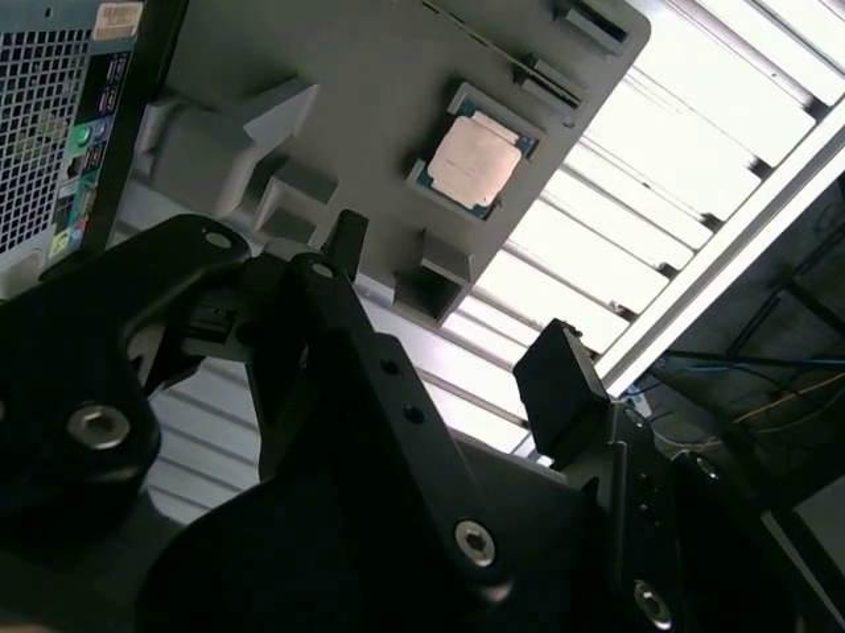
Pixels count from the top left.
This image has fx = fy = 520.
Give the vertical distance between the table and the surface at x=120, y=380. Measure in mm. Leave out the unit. 261
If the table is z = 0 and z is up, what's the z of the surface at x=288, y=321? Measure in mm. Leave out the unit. 228
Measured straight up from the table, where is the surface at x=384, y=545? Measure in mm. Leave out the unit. 272
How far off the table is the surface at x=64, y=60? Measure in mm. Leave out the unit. 66
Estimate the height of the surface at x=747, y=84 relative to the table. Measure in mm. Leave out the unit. 0
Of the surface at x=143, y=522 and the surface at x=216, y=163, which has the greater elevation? surface at x=143, y=522
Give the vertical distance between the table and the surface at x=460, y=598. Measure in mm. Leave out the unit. 280
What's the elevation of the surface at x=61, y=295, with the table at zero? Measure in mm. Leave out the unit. 249
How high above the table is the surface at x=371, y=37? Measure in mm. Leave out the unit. 0
